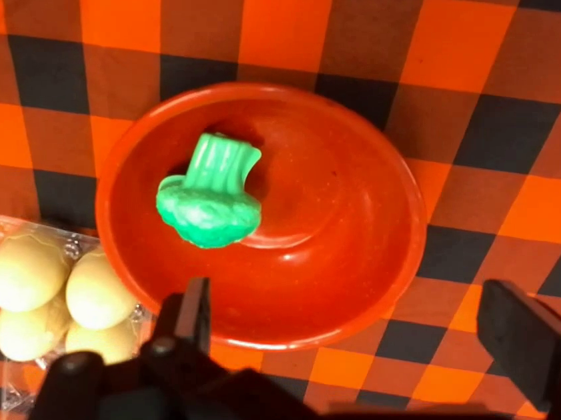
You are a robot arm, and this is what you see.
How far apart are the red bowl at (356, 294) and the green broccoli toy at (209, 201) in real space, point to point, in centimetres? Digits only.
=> 9.7
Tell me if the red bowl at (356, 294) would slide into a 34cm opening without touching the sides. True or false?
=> True
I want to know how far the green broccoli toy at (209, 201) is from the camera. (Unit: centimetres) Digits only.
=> 24.2
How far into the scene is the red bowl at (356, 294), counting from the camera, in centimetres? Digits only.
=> 26.9
